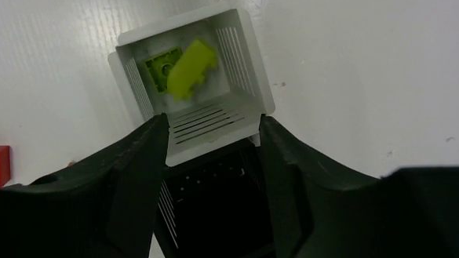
Query: In what sideways direction, relative to this photo, does the yellow-green brick at pixel (191, 70) have to be moved to line up with the gripper?
Result: right
Query: State whether the white end bin at pixel (243, 52) appears to the right or left of the fingertips in the image.
Result: right
Query: moving the gripper 14 cm forward: do the fingertips end up short of the yellow-green brick at pixel (191, 70)?
Result: no
